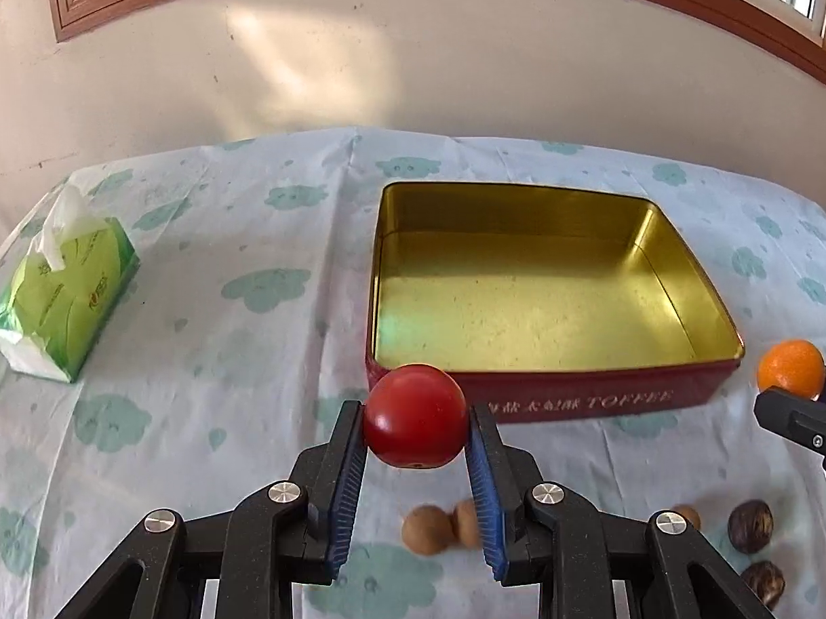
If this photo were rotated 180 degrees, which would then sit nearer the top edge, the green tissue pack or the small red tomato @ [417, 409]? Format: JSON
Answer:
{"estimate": "the small red tomato"}
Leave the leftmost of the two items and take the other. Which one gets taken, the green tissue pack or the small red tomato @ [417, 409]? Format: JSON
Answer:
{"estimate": "the small red tomato"}
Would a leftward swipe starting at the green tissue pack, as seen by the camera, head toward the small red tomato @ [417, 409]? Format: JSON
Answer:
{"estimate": "no"}
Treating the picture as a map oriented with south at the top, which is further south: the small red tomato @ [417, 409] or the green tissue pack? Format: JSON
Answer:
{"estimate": "the green tissue pack"}
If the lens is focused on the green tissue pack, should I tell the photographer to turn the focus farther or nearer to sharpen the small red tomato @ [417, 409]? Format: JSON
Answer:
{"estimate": "nearer"}
